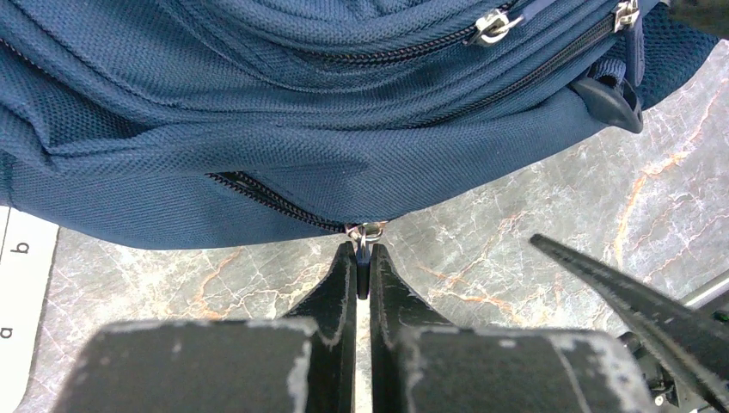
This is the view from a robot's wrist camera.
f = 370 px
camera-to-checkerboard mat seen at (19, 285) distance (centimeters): 16.4
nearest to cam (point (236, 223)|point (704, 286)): point (236, 223)
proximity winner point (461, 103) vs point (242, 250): point (461, 103)
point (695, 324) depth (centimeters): 9.2
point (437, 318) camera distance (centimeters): 7.9
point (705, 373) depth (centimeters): 8.9
